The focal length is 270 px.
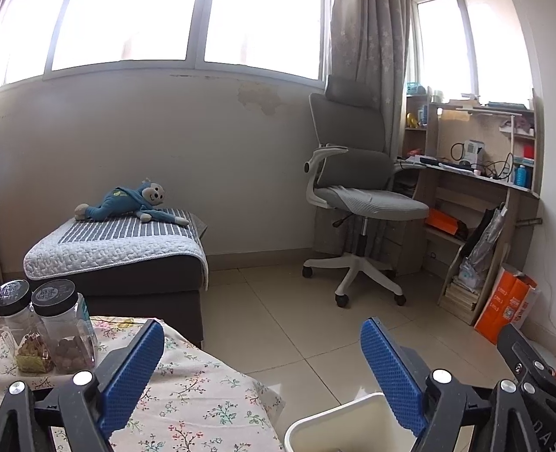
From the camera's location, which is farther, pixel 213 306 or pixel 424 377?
pixel 213 306

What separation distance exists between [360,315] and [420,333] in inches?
11.45

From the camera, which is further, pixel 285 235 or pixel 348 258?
pixel 285 235

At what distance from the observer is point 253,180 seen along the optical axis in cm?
137.2

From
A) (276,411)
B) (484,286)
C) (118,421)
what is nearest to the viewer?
(118,421)

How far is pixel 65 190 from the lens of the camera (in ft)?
3.151

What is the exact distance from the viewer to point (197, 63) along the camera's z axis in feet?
3.578

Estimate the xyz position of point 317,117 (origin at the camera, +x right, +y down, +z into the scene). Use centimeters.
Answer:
(20.6, -55.7, 128.1)

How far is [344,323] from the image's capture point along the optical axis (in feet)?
3.365

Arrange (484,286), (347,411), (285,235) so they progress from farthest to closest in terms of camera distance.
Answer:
(285,235)
(484,286)
(347,411)

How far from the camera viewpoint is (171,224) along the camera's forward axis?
0.830m

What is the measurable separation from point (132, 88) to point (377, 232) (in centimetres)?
156.5

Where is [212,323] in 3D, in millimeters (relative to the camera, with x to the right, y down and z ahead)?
(-250, 373, 960)

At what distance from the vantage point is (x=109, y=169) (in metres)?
1.043

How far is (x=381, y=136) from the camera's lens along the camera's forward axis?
1421 mm

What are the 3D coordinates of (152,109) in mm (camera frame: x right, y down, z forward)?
(-568, -556, 1062)

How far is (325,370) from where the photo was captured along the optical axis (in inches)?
30.12

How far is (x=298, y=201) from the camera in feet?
4.965

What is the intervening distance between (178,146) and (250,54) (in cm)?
63.8

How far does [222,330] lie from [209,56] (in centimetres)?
127.3

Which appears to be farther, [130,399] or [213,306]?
[213,306]

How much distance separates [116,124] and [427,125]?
1.821 meters

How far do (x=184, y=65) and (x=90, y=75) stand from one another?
0.467 m
